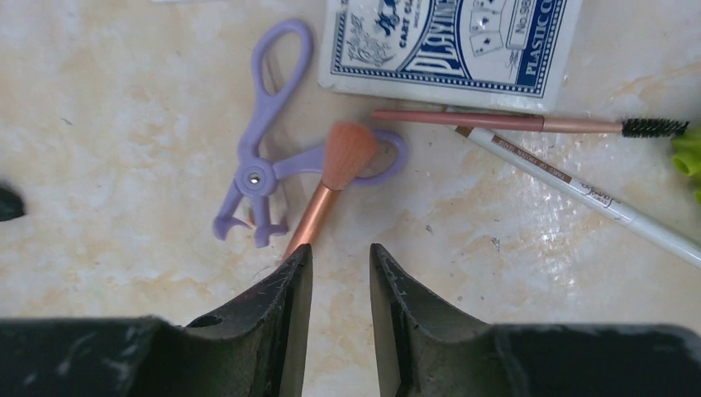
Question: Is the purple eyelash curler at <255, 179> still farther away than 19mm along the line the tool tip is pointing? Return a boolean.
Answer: True

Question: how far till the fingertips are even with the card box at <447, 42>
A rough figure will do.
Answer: 48mm or so.

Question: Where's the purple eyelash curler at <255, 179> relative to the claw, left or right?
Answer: For the purple eyelash curler at <255, 179>, it's left.

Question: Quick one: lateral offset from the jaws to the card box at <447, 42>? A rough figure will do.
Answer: Just about 40mm to the right.

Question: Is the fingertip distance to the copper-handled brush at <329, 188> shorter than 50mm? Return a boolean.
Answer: True

